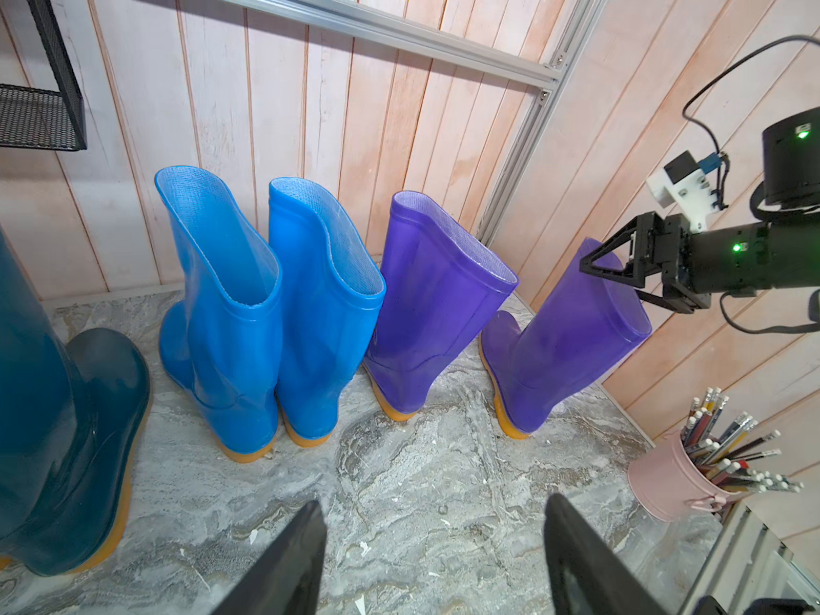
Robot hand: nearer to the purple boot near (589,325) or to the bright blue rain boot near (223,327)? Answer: The bright blue rain boot
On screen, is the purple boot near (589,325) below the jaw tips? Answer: No
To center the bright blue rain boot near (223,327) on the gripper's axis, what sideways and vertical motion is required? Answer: Left: 0.154 m; down: 0.033 m
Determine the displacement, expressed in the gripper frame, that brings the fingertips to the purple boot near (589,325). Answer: Right: 0.182 m; down: 0.106 m; forward: 0.295 m
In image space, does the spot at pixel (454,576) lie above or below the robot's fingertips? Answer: Below
